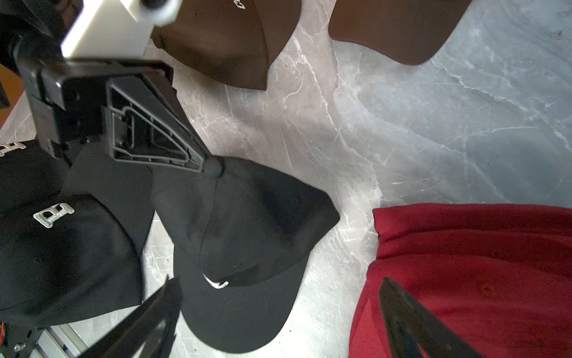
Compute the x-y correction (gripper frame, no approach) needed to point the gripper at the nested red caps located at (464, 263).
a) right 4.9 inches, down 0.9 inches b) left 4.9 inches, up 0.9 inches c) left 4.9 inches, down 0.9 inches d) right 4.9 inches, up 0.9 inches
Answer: a
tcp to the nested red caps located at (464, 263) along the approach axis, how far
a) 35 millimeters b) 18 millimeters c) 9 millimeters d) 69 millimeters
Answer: a
